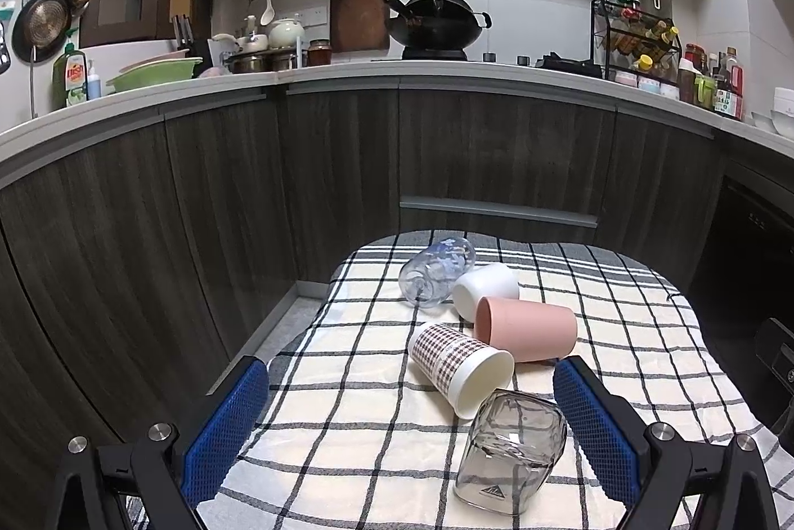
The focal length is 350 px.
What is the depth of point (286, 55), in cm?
119.3
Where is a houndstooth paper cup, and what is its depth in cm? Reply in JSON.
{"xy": [463, 367], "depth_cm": 28.3}
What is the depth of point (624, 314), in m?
0.437
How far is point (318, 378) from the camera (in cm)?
34.4
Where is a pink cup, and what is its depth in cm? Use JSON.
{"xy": [534, 332], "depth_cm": 33.7}
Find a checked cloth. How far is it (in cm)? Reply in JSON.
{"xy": [337, 507], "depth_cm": 21.8}
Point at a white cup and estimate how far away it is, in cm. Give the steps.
Position in the image: (491, 281)
Opposite edges: (454, 305), (514, 274)
Apparent size = √((514 - 454)² + (305 - 274)²) = 68 px
Actual size ≈ 8.5 cm
Depth = focal length × actual size / apparent size = 350 × 8.5 / 68 = 43.8 cm
